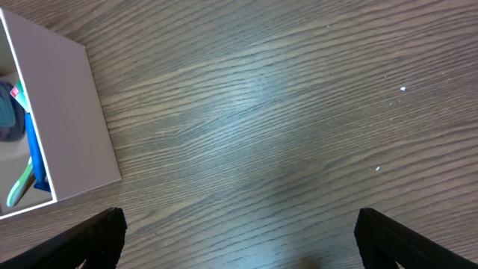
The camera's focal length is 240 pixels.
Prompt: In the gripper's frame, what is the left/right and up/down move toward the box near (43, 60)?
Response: 199 millimeters to the left / 37 millimeters up

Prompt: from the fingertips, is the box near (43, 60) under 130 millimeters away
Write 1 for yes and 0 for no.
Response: 0

